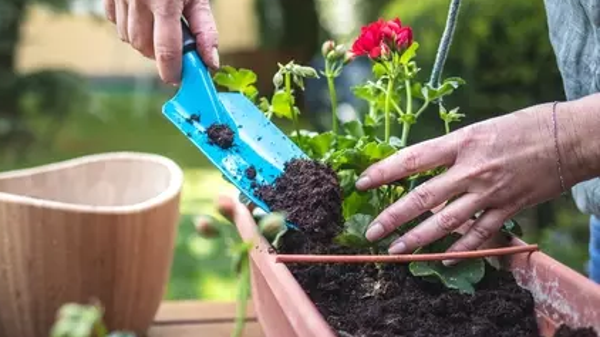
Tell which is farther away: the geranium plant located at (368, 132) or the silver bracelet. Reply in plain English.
The geranium plant, it's more distant.

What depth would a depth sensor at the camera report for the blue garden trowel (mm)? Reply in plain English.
1060 millimeters from the camera.

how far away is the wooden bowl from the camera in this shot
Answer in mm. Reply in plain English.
1099 millimeters, roughly.

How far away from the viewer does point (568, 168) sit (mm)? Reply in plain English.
950 millimeters or so.

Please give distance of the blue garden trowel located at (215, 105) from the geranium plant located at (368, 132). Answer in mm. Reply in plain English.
I'd say 156 millimeters.

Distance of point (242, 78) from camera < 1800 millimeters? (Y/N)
Y

